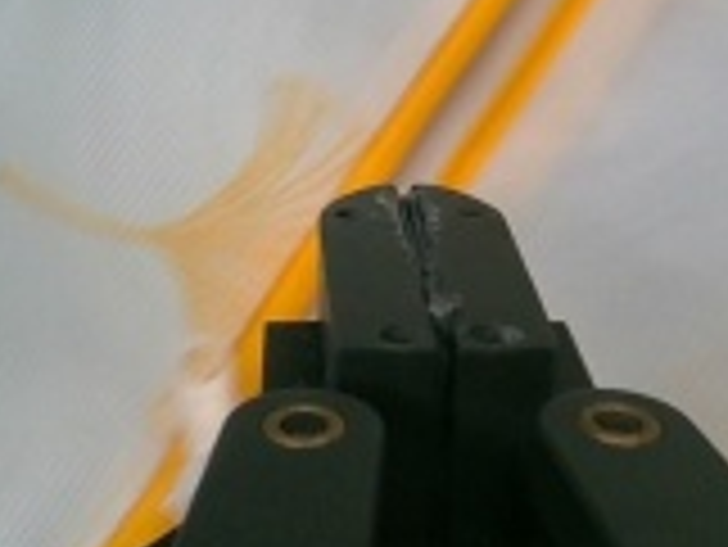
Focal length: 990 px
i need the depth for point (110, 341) ~14.6cm
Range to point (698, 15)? ~15.2cm
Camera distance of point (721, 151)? ~14.2cm
